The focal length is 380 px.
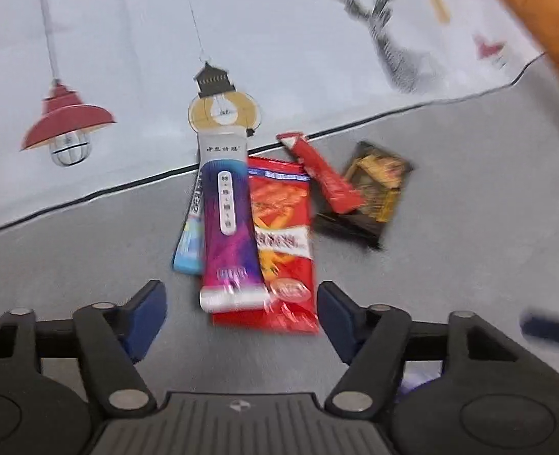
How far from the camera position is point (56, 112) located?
26.3 centimetres

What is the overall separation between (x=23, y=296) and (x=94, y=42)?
8.49 inches

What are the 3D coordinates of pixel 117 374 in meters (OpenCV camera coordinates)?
(-0.032, 0.030, 0.067)

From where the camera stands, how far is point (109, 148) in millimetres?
278

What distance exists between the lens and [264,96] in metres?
0.34

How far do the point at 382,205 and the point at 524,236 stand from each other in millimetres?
151

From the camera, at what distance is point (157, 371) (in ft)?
0.64

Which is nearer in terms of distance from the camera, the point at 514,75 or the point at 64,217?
the point at 64,217

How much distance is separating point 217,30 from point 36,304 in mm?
278

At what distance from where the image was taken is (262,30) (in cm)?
33.8

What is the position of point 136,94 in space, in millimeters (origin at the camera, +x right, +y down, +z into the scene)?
(-120, -111, 291)

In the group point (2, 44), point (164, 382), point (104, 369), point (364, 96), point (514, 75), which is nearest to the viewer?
point (104, 369)

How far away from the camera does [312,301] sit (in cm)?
23.0

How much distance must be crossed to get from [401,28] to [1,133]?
1.496 ft

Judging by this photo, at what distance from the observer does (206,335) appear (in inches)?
8.41

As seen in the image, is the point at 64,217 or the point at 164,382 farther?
the point at 64,217

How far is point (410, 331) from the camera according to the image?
9.3cm
